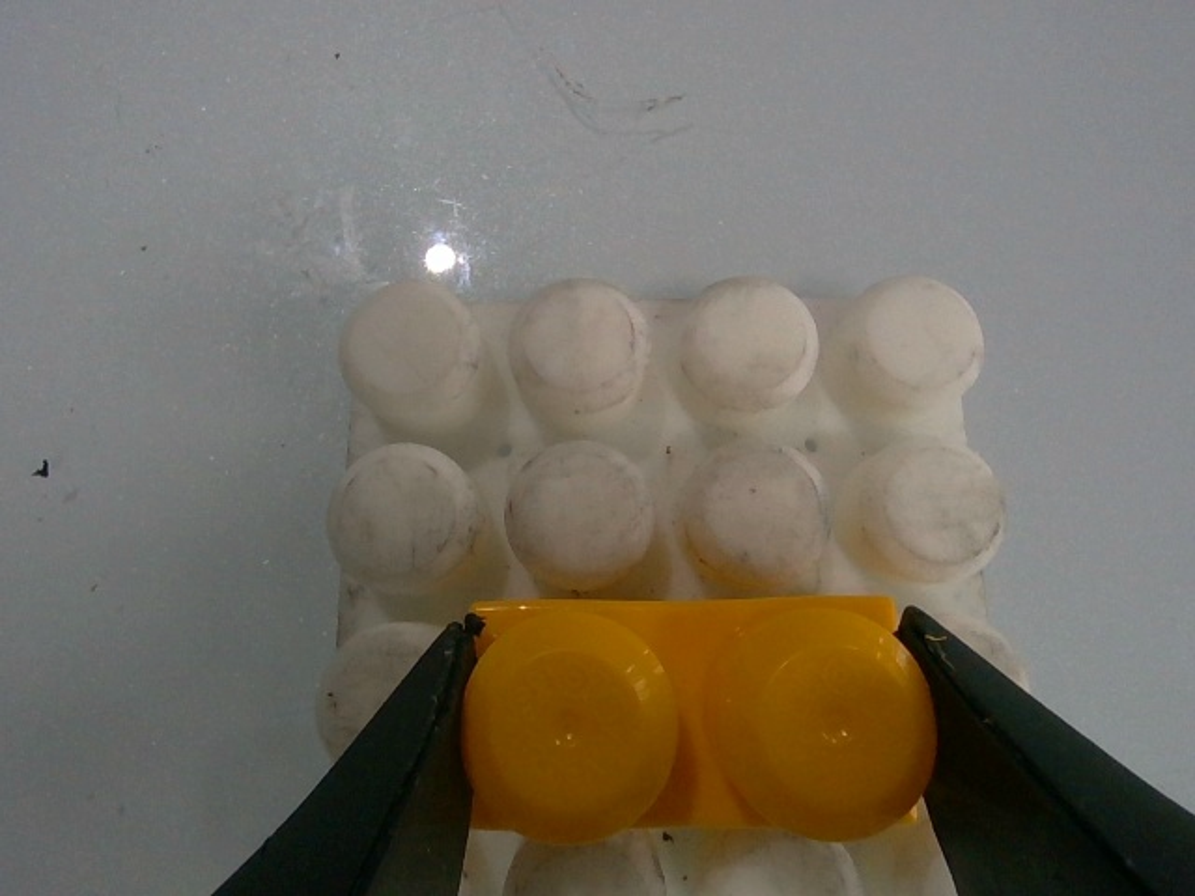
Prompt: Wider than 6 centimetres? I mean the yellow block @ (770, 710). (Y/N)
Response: N

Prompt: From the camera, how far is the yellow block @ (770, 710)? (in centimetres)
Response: about 8.2 centimetres

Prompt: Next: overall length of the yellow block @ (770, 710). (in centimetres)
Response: about 5.2 centimetres

